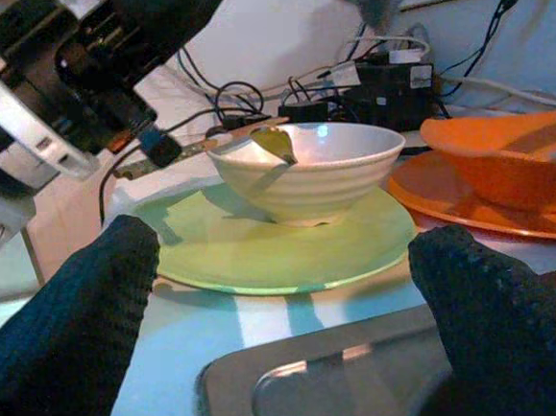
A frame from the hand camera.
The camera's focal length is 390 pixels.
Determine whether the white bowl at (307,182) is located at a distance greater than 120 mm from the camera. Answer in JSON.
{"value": true}

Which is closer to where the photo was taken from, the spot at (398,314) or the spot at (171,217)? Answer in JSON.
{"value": "spot at (398,314)"}

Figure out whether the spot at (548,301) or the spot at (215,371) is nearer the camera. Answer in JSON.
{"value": "spot at (548,301)"}

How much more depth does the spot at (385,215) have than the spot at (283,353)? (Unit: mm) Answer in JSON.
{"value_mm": 121}

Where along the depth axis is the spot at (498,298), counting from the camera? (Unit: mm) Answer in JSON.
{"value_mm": 71}

